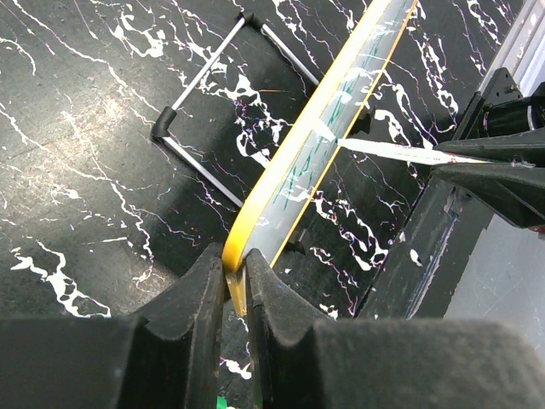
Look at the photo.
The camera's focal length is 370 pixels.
**Question:** Tell me which of the surface at x=84, y=302 and the surface at x=173, y=78 is more distant from the lens.
(a) the surface at x=84, y=302
(b) the surface at x=173, y=78
**Answer:** (b) the surface at x=173, y=78

**Question:** How far from the camera would you say the surface at x=381, y=189 is?
(a) 60.6 inches
(b) 16.6 inches
(c) 31.7 inches
(d) 115.7 inches
**Answer:** (b) 16.6 inches

**Question:** Next, the distance between the surface at x=47, y=77 and the surface at x=197, y=315.
(a) 9.8 inches
(b) 19.2 inches
**Answer:** (a) 9.8 inches

**Question:** Distance between the surface at x=381, y=189 and the surface at x=173, y=78 please
(a) 10.0 inches
(b) 27.3 inches
(c) 16.5 inches
**Answer:** (a) 10.0 inches

**Question:** Looking at this photo, is the surface at x=47, y=77 farther from the camera than the surface at x=518, y=325?
(a) No
(b) Yes
**Answer:** (a) No

**Question:** How far from the camera would you say the surface at x=197, y=315 is?
(a) 1.5 inches
(b) 3.1 inches
**Answer:** (b) 3.1 inches

**Question:** What's the depth of the surface at x=48, y=258 in this frame?
(a) 9.5 inches
(b) 27.0 inches
(c) 16.0 inches
(d) 45.5 inches
**Answer:** (a) 9.5 inches

